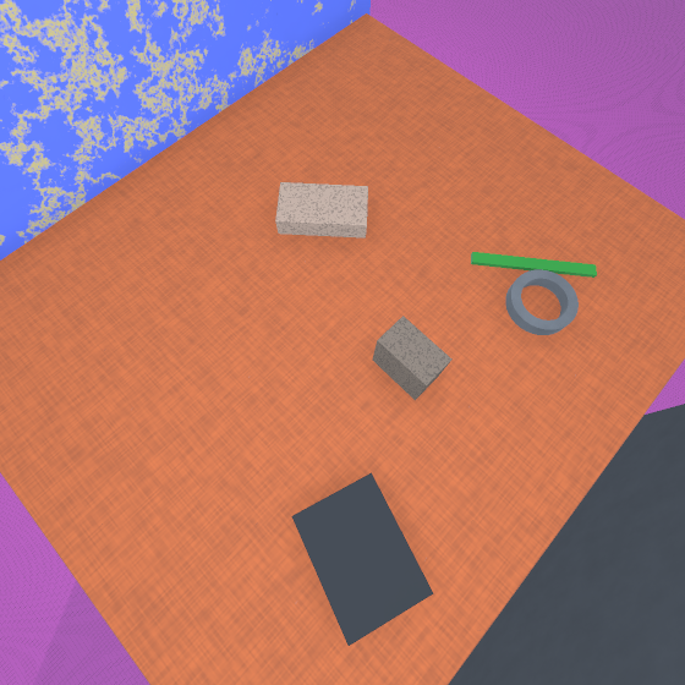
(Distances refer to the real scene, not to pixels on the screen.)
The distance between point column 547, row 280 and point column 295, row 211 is 44 centimetres.
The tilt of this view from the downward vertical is 21°.
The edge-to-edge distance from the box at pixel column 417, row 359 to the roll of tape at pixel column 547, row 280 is 16 centimetres.
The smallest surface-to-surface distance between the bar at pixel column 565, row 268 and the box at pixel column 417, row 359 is 20 centimetres.
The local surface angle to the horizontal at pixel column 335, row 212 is 0°.
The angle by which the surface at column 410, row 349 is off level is 0°.
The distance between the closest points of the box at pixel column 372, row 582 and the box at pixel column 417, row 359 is 13 centimetres.
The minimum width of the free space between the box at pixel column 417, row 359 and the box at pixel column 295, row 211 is 20 centimetres.
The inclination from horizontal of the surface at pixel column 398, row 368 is 89°.
